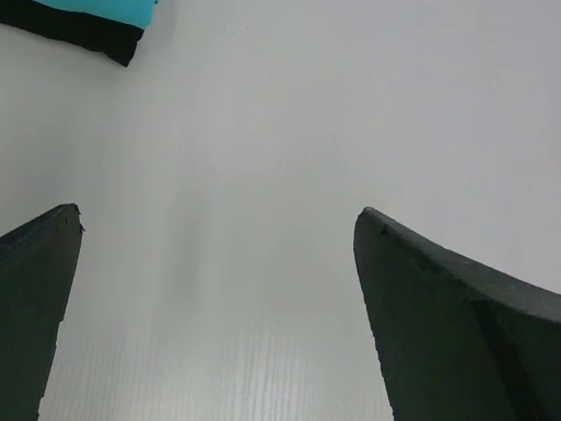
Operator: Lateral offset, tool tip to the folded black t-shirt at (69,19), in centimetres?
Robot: Left: 10.6 cm.
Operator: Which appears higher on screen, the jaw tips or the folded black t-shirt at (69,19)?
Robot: The folded black t-shirt at (69,19).
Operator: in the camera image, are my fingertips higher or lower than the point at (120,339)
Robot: Higher.
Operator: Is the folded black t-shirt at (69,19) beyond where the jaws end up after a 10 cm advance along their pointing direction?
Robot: Yes.
